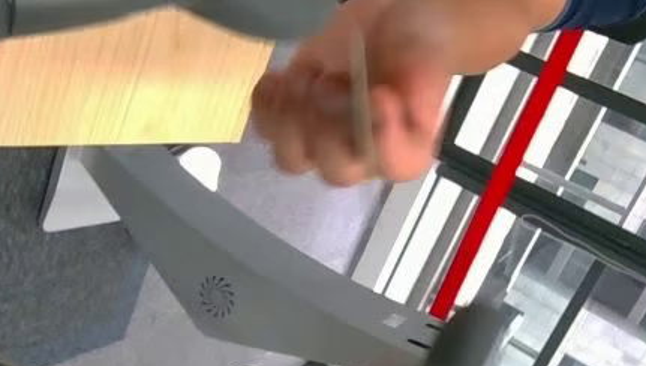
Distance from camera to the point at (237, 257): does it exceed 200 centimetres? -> nope
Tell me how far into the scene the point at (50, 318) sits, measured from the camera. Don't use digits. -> one hundred seventy-five centimetres
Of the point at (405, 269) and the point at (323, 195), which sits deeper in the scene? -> the point at (405, 269)
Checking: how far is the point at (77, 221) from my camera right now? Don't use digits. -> one hundred sixty centimetres
